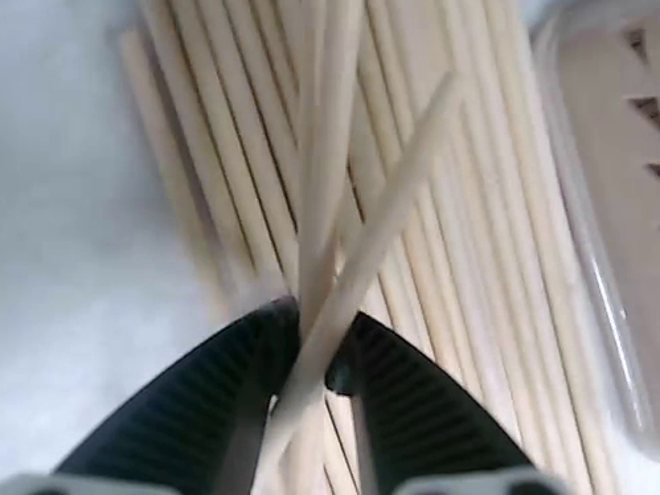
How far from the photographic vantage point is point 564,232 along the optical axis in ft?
0.537

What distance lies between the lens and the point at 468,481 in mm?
79

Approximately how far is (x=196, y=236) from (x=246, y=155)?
2.2 centimetres

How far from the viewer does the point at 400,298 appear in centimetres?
15.4

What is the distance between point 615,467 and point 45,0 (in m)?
0.198

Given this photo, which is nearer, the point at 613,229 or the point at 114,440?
the point at 114,440

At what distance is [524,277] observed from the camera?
16.4 cm

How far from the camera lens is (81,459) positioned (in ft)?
0.278

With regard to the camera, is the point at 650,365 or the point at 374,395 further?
the point at 650,365

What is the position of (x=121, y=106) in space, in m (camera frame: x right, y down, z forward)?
(-0.046, -0.031, 0.130)

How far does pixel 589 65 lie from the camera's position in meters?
0.146

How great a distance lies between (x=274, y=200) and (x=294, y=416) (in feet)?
0.160

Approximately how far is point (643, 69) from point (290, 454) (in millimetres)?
118

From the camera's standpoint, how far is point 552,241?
6.45 inches

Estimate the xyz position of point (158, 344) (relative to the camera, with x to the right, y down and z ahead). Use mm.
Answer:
(-40, 23, 142)

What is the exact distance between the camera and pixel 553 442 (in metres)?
0.175

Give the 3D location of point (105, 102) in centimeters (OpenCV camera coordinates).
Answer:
(-4.9, -3.1, 12.9)

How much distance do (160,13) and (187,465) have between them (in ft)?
0.303

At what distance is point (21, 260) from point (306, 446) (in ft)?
0.245

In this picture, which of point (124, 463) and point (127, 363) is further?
point (127, 363)

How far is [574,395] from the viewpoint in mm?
174
